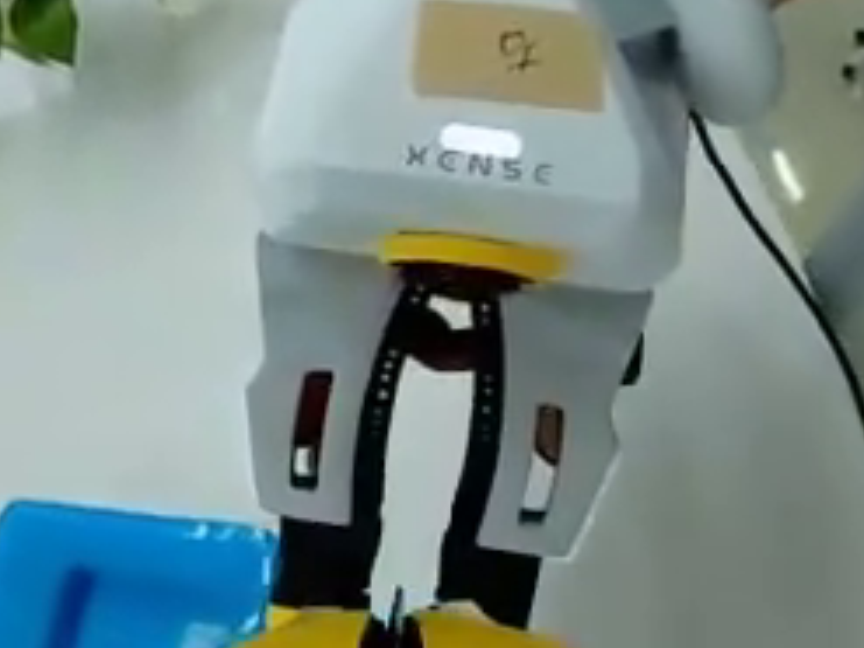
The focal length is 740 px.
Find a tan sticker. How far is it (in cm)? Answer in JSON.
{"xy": [484, 50], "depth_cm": 9.4}
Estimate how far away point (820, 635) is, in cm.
23.6
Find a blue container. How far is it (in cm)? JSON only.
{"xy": [96, 611], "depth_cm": 27.9}
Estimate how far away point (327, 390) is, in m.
0.161
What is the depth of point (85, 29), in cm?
78.0
